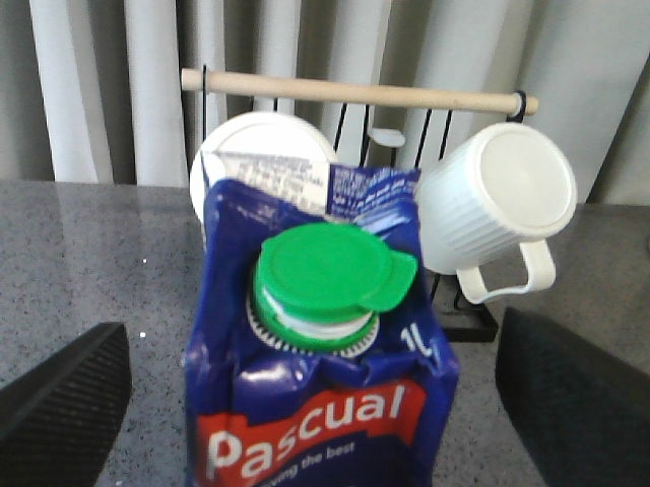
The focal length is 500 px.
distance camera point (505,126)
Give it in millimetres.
304
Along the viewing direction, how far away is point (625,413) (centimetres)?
6.7
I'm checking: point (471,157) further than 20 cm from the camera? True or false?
True.
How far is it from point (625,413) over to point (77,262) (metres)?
0.420
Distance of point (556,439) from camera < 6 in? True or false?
True.
